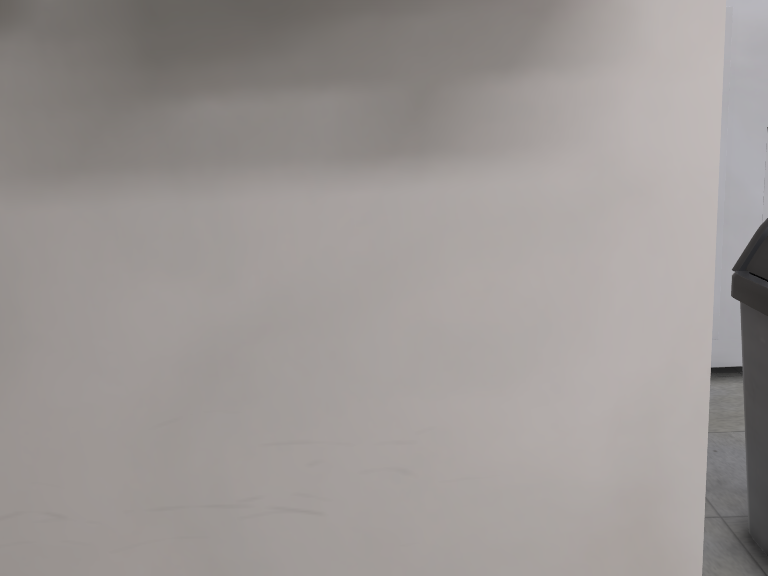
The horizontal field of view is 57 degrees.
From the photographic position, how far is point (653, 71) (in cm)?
60.5

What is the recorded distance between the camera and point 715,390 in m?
1.602

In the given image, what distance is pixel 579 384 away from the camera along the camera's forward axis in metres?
0.671

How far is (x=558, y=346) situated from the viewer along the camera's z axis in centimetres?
66.4

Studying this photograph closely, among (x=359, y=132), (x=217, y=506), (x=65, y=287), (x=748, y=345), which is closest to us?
(x=359, y=132)

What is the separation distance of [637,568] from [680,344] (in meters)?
0.239

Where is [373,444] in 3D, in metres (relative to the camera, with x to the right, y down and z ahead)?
(-0.010, 0.155, 0.695)

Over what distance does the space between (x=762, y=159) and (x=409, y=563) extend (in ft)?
4.233

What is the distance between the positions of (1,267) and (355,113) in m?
0.370

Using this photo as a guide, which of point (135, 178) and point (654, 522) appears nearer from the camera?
point (135, 178)

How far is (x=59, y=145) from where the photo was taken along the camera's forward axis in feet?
2.110

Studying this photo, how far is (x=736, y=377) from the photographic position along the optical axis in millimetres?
1672

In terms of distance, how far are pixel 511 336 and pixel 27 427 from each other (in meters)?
0.492

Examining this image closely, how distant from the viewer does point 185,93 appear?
2.059 ft

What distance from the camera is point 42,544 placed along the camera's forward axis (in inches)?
29.02

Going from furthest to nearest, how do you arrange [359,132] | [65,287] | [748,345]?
[748,345] > [65,287] > [359,132]

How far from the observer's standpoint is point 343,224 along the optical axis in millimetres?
647

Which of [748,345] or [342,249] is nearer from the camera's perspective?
[342,249]

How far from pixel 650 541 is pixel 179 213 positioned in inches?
22.18

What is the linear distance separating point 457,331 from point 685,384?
223 mm

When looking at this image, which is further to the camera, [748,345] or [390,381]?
[748,345]

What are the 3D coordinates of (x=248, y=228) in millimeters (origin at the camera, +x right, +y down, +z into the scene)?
(-126, -55, 652)

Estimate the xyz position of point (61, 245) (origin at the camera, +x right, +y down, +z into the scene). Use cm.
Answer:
(-30.6, -4.0, 66.4)
